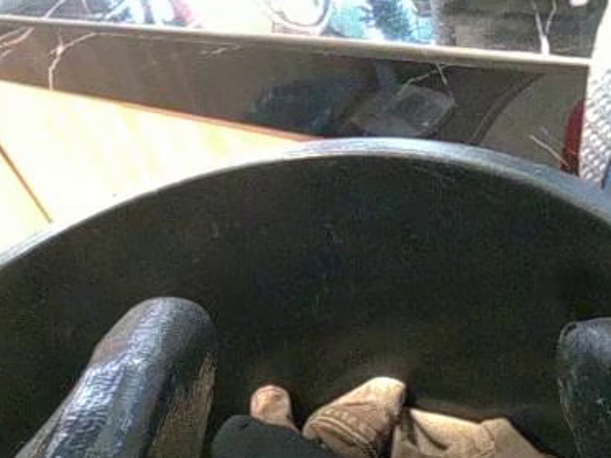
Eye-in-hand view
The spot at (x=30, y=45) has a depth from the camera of 35.3 in.
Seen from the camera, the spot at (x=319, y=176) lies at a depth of 9.7 in.
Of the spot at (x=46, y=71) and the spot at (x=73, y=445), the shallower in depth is the spot at (x=73, y=445).
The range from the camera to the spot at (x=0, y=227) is 52.5 in.
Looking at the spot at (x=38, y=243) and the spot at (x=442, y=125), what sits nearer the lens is the spot at (x=38, y=243).
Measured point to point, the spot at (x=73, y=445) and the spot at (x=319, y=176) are 7.5 in apart.
